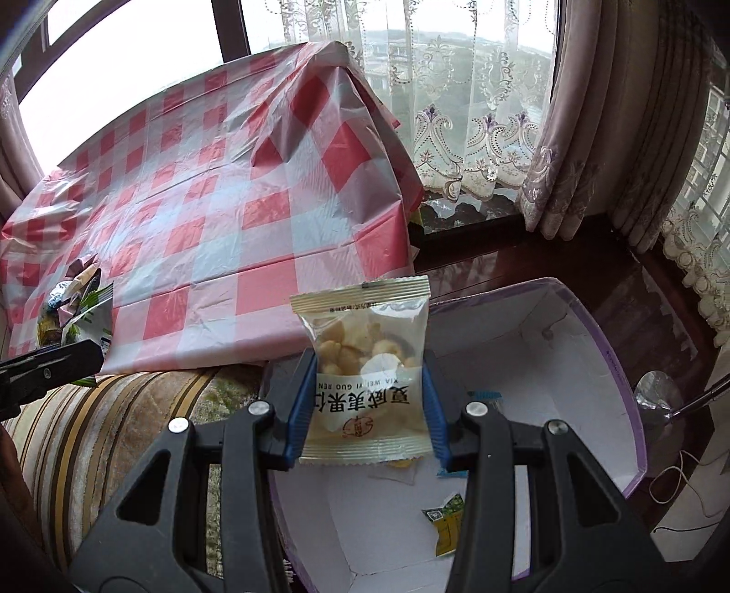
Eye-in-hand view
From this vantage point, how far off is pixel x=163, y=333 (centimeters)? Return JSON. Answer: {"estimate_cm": 20.4}
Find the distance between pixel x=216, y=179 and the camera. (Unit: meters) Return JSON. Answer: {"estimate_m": 0.357}
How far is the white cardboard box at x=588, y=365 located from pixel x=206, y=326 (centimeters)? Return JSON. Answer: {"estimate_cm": 37.0}
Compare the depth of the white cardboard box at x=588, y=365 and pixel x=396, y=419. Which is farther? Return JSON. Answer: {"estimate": "white cardboard box at x=588, y=365"}
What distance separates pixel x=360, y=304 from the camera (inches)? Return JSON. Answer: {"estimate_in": 5.0}
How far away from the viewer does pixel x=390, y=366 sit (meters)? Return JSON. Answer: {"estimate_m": 0.111}
